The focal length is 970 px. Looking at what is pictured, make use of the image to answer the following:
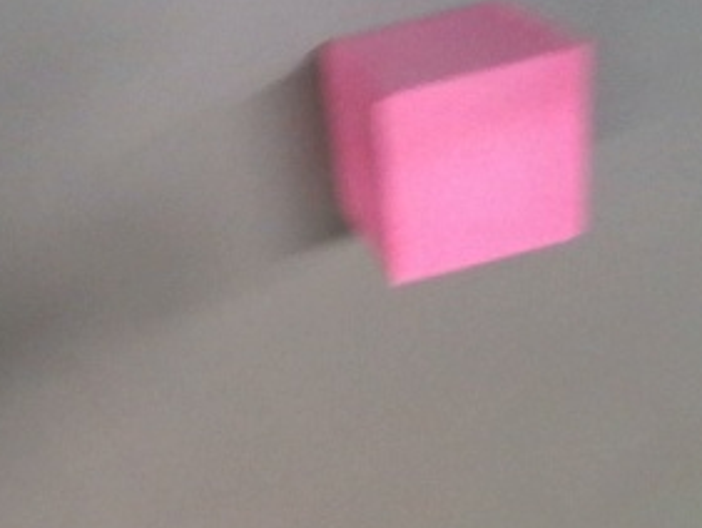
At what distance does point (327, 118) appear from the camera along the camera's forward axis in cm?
32.8

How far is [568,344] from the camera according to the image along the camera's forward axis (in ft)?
1.326

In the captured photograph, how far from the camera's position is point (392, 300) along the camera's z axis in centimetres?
36.8

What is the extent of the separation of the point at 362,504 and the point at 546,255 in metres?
0.131

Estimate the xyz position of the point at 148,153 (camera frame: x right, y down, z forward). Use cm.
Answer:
(-6.7, -3.6, 31.4)

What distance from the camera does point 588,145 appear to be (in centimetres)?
36.3

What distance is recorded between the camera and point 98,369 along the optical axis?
34.6 centimetres

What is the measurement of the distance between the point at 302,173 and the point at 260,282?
4.3 cm

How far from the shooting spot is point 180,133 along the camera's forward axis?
31.5 cm

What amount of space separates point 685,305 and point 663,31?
0.386 feet

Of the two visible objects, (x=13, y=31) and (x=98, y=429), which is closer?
(x=13, y=31)

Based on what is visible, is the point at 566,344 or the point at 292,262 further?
the point at 566,344

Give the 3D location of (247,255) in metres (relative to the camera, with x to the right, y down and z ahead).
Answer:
(-0.037, -0.003, 0.342)

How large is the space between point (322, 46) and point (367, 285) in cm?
9.1

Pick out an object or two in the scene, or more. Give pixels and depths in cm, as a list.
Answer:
- red block (459, 138): 27.7 cm

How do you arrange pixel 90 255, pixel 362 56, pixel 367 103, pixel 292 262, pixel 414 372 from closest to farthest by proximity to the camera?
pixel 367 103
pixel 362 56
pixel 90 255
pixel 292 262
pixel 414 372

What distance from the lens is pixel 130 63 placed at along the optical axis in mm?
300

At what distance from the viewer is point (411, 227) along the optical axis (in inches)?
11.25
